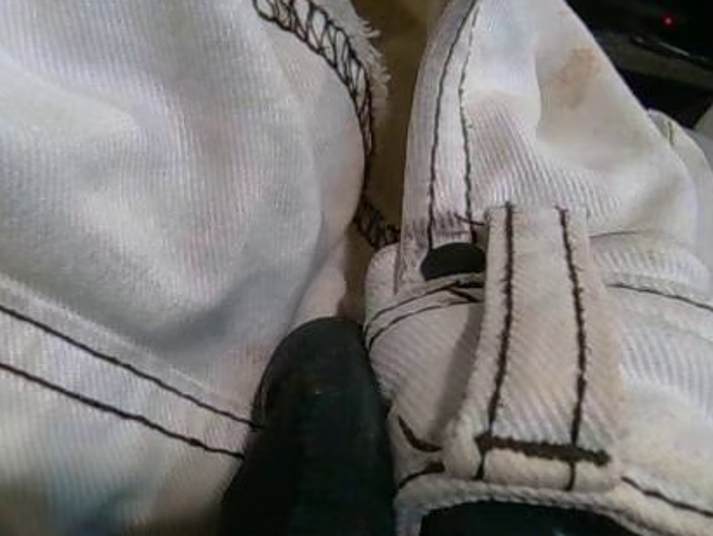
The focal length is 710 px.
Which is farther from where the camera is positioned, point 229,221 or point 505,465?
point 229,221

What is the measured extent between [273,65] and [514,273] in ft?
0.131

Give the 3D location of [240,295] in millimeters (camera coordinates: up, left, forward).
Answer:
(-4, 15, 87)

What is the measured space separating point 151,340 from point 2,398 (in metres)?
0.017

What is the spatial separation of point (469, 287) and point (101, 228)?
0.041 meters

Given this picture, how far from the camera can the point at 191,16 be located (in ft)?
0.270

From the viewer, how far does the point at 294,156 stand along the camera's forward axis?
0.300 ft

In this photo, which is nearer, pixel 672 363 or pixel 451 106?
pixel 672 363

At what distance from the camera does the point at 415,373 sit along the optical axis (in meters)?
0.073

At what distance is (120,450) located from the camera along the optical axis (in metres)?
0.072

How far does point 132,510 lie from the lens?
0.241 feet

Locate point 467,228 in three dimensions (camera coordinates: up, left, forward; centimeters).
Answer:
(0.5, -1.4, 9.5)

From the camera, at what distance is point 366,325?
0.085 m

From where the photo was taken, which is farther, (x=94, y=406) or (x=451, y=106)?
(x=451, y=106)

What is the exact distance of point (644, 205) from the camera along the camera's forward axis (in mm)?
107

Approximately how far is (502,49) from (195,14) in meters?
0.052

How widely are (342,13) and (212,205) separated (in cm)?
5.0

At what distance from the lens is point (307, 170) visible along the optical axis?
0.309 feet

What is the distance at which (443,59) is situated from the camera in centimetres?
10.5

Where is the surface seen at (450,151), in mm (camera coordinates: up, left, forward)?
(16, -13, 99)

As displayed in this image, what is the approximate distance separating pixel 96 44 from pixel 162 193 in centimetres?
1.8
